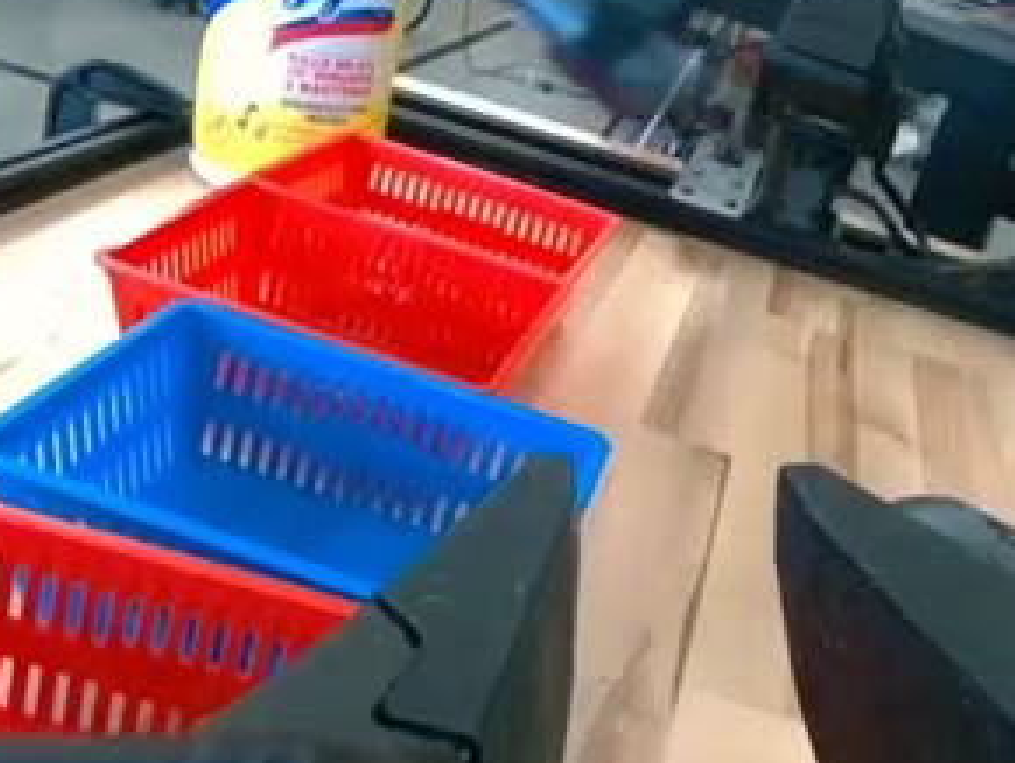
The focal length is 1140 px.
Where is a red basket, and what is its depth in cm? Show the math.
Position in the image: (362, 173)
Edges: (303, 154), (596, 249)
Span in the image = sqrt((596 - 303)**2 + (249 - 154)**2) = 308 px
Actual span ~ 15.0 cm
Distance = focal length * actual span / span in the image = 1140 * 15.0 / 308 = 55.5 cm
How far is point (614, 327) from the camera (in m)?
0.585
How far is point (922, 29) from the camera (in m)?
1.041
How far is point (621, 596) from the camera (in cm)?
38.3
